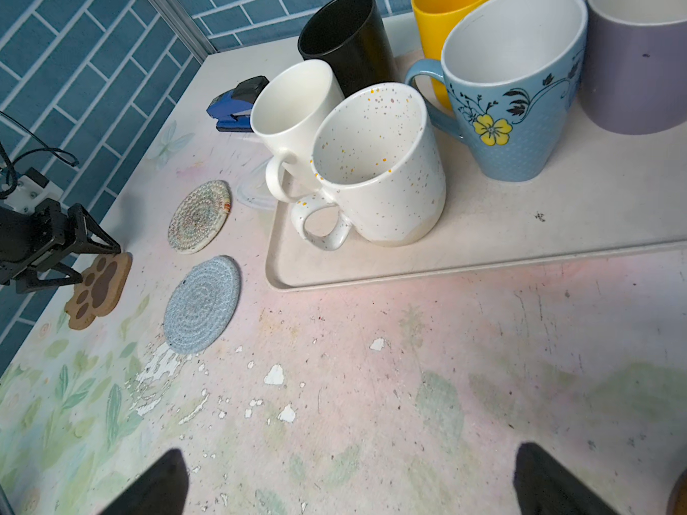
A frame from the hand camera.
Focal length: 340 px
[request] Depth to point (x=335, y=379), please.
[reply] approx. 28.1 cm
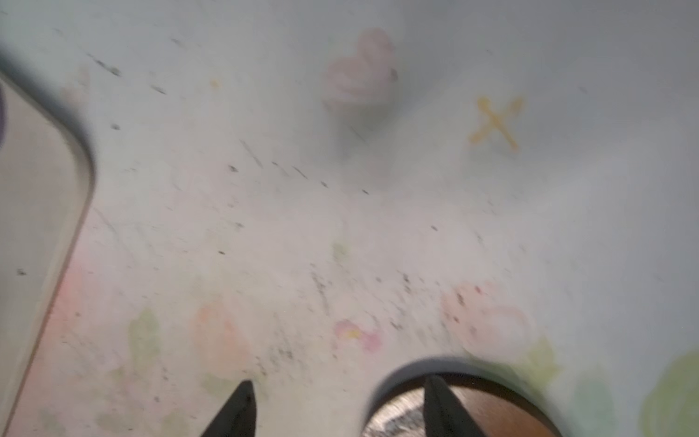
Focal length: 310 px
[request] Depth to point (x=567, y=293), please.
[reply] approx. 14.7 cm
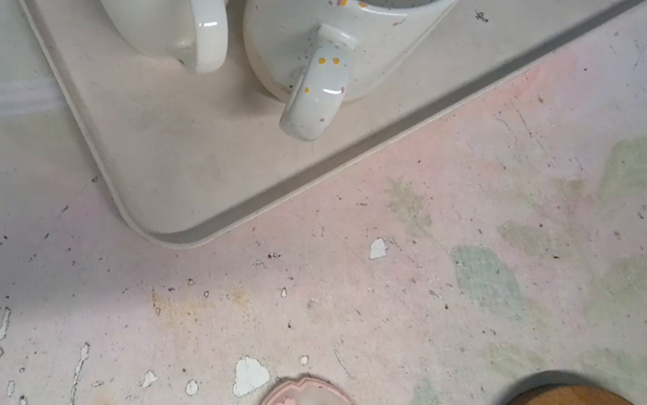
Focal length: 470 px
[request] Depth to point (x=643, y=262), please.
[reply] approx. 34.4 cm
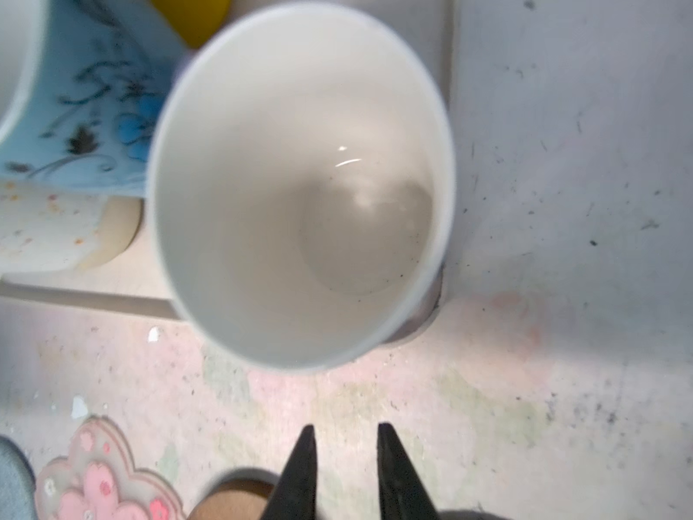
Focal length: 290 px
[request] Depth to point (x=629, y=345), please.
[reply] approx. 12.3 cm
